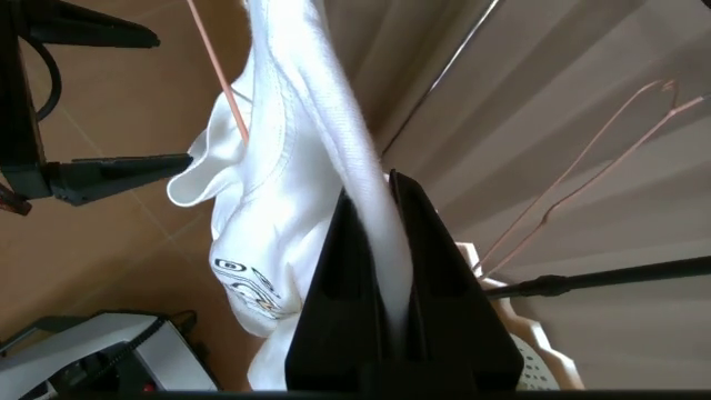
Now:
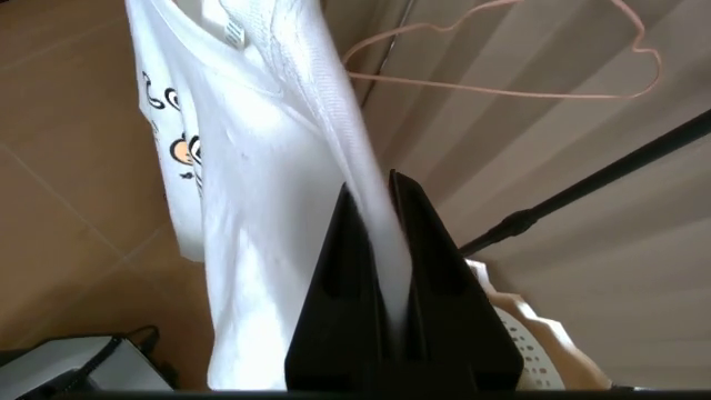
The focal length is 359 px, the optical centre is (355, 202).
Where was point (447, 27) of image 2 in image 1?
[508, 59]
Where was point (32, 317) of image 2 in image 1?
[88, 283]
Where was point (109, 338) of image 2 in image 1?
[155, 318]
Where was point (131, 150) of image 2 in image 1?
[183, 134]
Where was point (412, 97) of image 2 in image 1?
[461, 118]
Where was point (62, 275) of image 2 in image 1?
[115, 247]
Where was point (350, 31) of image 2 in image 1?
[407, 46]
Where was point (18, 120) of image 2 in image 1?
[85, 96]
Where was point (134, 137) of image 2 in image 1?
[187, 121]
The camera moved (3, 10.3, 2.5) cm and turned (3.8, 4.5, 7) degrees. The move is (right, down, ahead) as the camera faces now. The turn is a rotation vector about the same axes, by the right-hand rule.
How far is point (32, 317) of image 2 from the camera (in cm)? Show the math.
Same point in image 1: (88, 283)
Lens distortion: too large to triangulate
Depth ~ 96.6 cm
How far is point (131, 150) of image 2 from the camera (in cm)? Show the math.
Same point in image 1: (183, 134)
Lens distortion: small
Corrected for the turn = (183, 134) rotated by (-3.8, -4.5, -7) degrees = (143, 180)
Shift in y = 180 - 150 = 30 px
Pixels from centre = 180 - 202 = -22 px
Depth = (focal length * move down - pixels from centre * move ahead) / shift = (359 * 10.3 - (-22) * 2.5) / 30 = (3697.7 - (-55)) / 30 = 3752.7 / 30 = 125.1 cm
